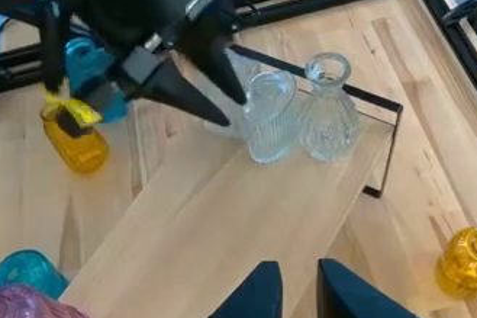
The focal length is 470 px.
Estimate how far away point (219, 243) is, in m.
0.450
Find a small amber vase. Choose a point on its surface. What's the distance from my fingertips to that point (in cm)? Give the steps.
Where the fingertips would meet: at (299, 279), depth ≈ 10.9 cm
Small amber vase: at (84, 150), depth ≈ 66.0 cm
Forward = object depth - fingertip depth = 66.0 - 10.9 = 55.1 cm
Right of the fingertips ≈ -24.7 cm
Down from the fingertips ≈ -8.7 cm
Straight-line distance = sqrt(forward^2 + right^2 + down^2) = sqrt(55.1^2 + (-24.7)^2 + (-8.7)^2) = 61.0 cm
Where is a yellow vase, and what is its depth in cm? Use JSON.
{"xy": [473, 262], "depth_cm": 47.0}
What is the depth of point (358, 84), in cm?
70.3
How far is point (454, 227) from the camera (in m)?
0.580
